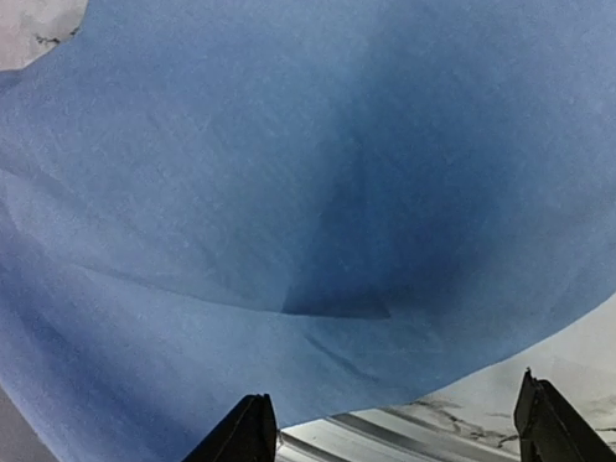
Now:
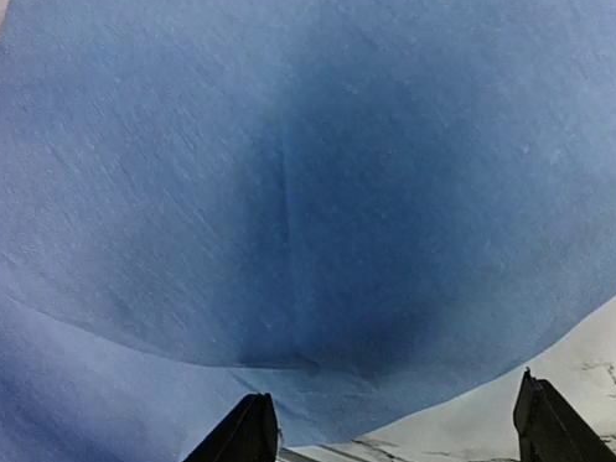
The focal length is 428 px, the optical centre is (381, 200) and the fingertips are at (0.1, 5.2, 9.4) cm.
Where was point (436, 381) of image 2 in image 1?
[500, 334]
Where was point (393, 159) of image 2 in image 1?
[455, 111]
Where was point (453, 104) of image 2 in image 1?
[505, 63]
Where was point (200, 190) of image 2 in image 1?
[285, 145]
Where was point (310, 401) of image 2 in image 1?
[378, 359]
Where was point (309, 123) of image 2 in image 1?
[381, 83]
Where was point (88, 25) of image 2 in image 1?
[171, 13]
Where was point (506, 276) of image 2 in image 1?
[560, 219]
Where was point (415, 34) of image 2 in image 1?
[469, 3]
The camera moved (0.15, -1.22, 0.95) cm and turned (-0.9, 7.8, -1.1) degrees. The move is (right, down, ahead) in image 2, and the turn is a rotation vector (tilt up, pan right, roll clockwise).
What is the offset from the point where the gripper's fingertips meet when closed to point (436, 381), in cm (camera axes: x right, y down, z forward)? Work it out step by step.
Match in image 1: (500, 334)
Lens distortion: too large to triangulate
Estimated depth ≈ 10.7 cm
Right of the camera ≈ 1.5 cm
Down from the camera ≈ 4.8 cm
From the fingertips = (right, down, depth) − fingertips = (1.5, 4.8, 10.7) − (0.1, 5.2, 9.4) = (1.4, -0.4, 1.3) cm
Is that point where the fingertips would close? maybe
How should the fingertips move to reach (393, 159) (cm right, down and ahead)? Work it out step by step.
Match in image 1: (455, 111)
Lens distortion: small
With the camera's turn undone = (455, 111) rotated by (0.9, -7.8, 1.1) degrees = (398, 106)
Parallax in y = 106 − 159 = -53 px
Pixels from centre = 106 − 200 = -94 px
Depth = (focal length × move down − pixels from centre × move ahead) / parallax = (428 × (-1.22) − (-94) × 0.95) / (-53) = (-522.16 − (-89.3)) / (-53) = -432.86 / (-53) = 8.2 cm
Right of the camera = (x − centre x) × depth / focal length = (393 − 381) × 8.2 / 428 = 0.2 cm
Down from the camera = (y − centre y) × depth / focal length = (159 − 200) × 8.2 / 428 = -0.8 cm
From the fingertips = (right, down, depth) − fingertips = (0.2, -0.8, 8.2) − (0.1, 5.2, 9.4) = (0.1, -6.0, -1.2) cm
Is that point where the fingertips would close? no
